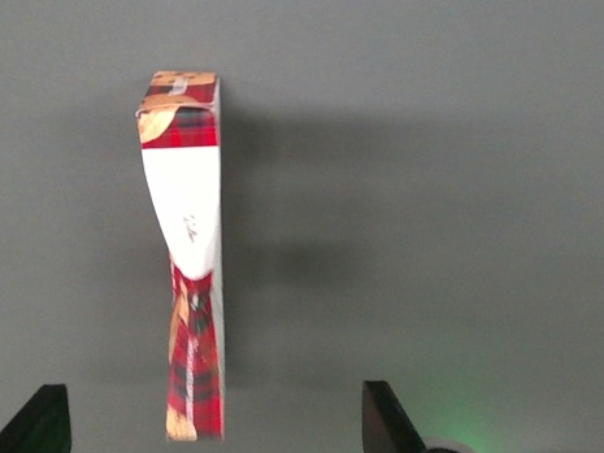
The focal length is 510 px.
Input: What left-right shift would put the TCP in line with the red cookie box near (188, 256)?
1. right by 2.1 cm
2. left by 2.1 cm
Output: 2. left by 2.1 cm
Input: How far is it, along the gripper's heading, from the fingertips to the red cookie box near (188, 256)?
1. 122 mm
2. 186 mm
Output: 1. 122 mm
